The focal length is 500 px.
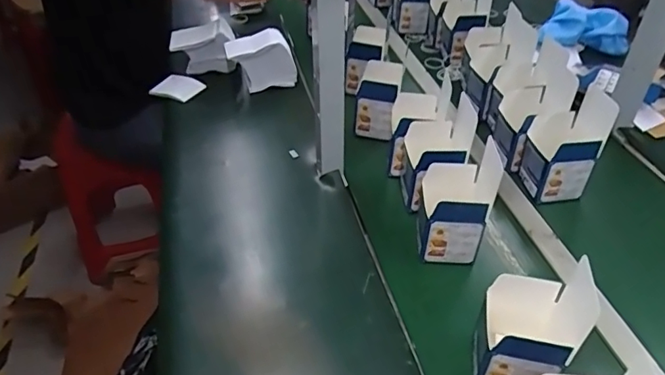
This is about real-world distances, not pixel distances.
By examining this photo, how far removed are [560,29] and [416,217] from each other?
23.99 inches

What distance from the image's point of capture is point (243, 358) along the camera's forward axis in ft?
2.095

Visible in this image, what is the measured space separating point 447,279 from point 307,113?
438mm

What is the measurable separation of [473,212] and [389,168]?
222 mm

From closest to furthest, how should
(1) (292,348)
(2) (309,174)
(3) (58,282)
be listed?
(1) (292,348) < (2) (309,174) < (3) (58,282)

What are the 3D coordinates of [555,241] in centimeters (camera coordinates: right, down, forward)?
(33.1, 8.0, 74.8)

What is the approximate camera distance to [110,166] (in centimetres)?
158.0

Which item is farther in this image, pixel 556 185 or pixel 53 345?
pixel 53 345

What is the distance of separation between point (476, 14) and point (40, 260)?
1.496 metres

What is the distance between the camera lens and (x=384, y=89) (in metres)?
0.882

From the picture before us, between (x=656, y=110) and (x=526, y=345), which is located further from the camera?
(x=656, y=110)

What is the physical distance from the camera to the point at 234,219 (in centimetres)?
79.7

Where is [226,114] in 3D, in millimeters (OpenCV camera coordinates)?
(-222, -152, 1053)

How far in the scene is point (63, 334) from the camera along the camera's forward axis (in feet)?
4.438

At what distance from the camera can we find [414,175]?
0.762 meters

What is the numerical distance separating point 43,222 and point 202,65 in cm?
102.2

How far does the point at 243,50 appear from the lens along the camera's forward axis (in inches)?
40.08

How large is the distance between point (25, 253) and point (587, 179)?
1705 mm

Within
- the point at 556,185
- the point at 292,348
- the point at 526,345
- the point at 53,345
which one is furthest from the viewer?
the point at 53,345

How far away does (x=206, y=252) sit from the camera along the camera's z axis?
75.3 centimetres

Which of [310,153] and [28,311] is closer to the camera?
[310,153]

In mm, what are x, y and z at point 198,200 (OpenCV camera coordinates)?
(-220, 22, 824)

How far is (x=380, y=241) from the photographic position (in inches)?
32.68
